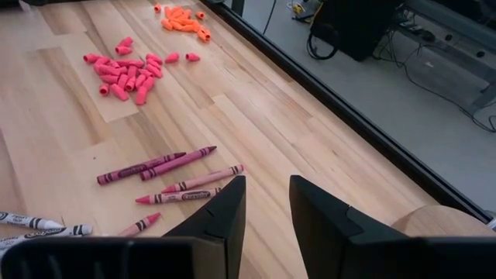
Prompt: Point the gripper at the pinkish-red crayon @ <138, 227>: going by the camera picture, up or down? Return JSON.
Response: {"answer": "down"}

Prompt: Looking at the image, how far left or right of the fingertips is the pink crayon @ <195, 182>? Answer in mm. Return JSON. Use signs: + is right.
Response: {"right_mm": -65}

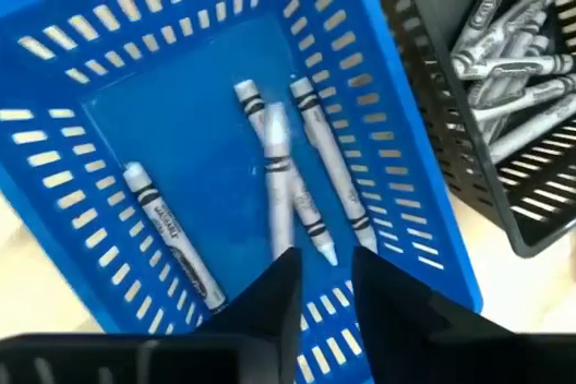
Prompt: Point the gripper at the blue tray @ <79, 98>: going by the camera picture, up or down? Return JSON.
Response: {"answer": "up"}

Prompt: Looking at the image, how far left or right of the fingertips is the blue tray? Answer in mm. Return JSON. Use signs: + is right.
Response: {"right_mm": -90}

